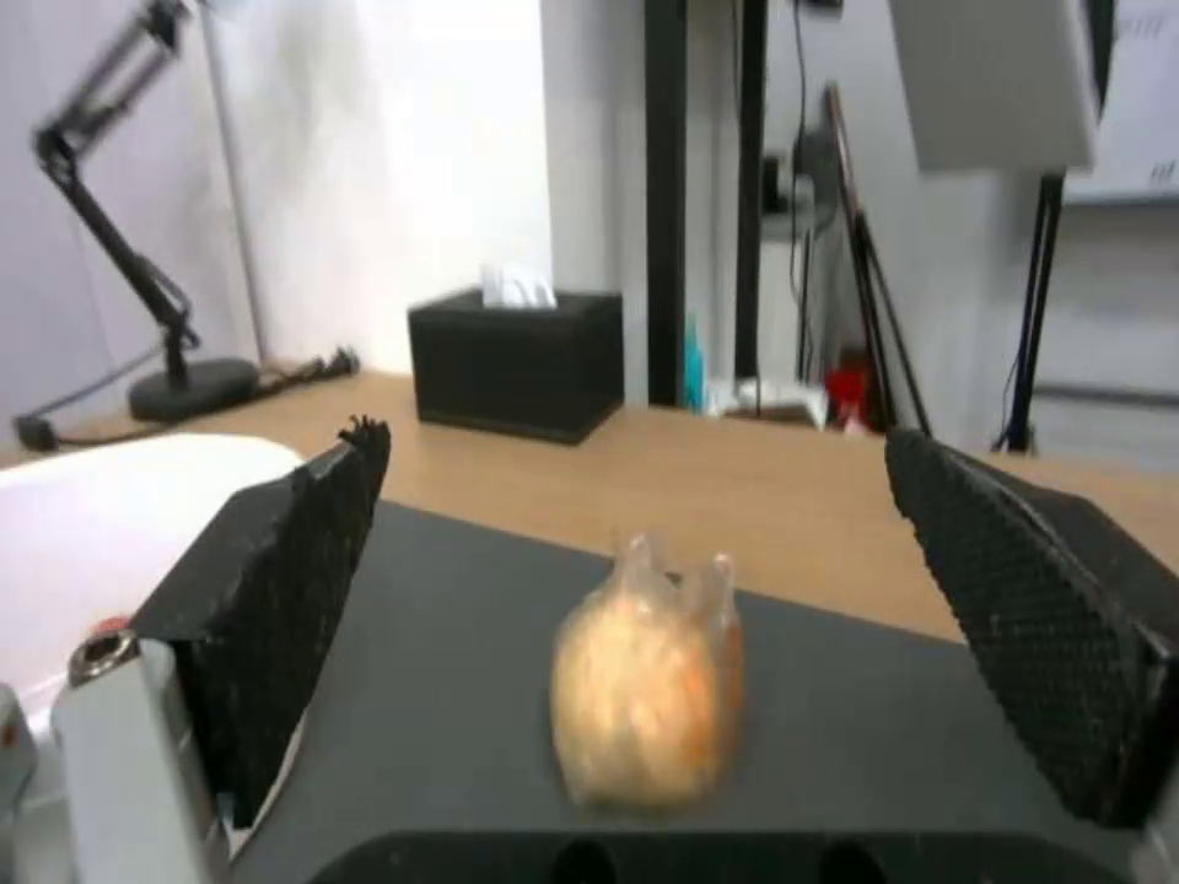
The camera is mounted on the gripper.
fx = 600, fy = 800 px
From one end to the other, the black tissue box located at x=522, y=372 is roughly 22.7 cm.
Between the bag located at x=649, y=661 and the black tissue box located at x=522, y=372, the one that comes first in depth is the bag.
